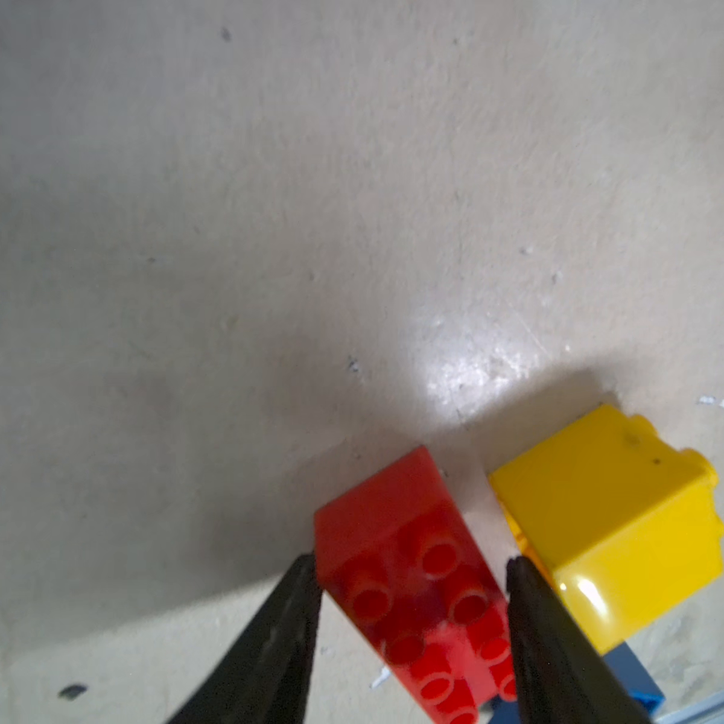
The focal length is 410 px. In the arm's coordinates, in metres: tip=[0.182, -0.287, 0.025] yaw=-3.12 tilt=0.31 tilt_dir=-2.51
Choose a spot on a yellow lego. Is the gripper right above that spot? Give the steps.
Yellow lego: pixel (609, 520)
Spot straight below the gripper: (414, 585)
Gap right in the image ≈ 0.039 m
Gap up in the image ≈ 0.019 m
Image right, in the arm's axes = (cos(yaw), sin(yaw)) = (cos(-3.12), sin(-3.12)) = (-1.000, -0.022)
Image up, in the arm's axes = (-sin(yaw), cos(yaw)) = (0.022, -1.000)
Move = gap right × image right + gap up × image up = 0.039 × (-1.000, -0.022) + 0.019 × (0.022, -1.000) = (-0.039, -0.020) m
New position = tip + move = (0.182, -0.287) + (-0.039, -0.020) = (0.143, -0.307) m
Distance to move = √((-0.039)² + (-0.020)²) = 0.044 m
Lined up (within 0.02 m)? 0.044 ≥ 0.02, so no
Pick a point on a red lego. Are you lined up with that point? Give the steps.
Red lego: pixel (402, 533)
Spot straight below the gripper: (414, 585)
Gap right in the image ≈ -0.004 m
Gap up in the image ≈ 0.019 m
Image right, in the arm's axes = (cos(yaw), sin(yaw)) = (cos(-3.12), sin(-3.12)) = (-1.000, -0.022)
Image up, in the arm's axes = (-sin(yaw), cos(yaw)) = (0.022, -1.000)
Move = gap right × image right + gap up × image up = -0.004 × (-1.000, -0.022) + 0.019 × (0.022, -1.000) = (0.004, -0.019) m
New position = tip + move = (0.182, -0.287) + (0.004, -0.019) = (0.186, -0.306) m
Distance to move = √(0.004² + (-0.019)²) = 0.019 m
Lined up (within 0.02 m)? 0.019 < 0.02, so yes
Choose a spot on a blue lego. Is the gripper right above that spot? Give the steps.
Blue lego: pixel (631, 670)
Spot straight below the gripper: (414, 585)
Gap right in the image ≈ 0.069 m
Gap up in the image ≈ -0.049 m
Image right, in the arm's axes = (cos(yaw), sin(yaw)) = (cos(-3.12), sin(-3.12)) = (-1.000, -0.022)
Image up, in the arm's axes = (-sin(yaw), cos(yaw)) = (0.022, -1.000)
Move = gap right × image right + gap up × image up = 0.069 × (-1.000, -0.022) + (-0.049) × (0.022, -1.000) = (-0.070, 0.047) m
New position = tip + move = (0.182, -0.287) + (-0.070, 0.047) = (0.112, -0.240) m
Distance to move = √((-0.070)² + 0.047²) = 0.084 m
Lined up (within 0.02 m)? 0.084 ≥ 0.02, so no
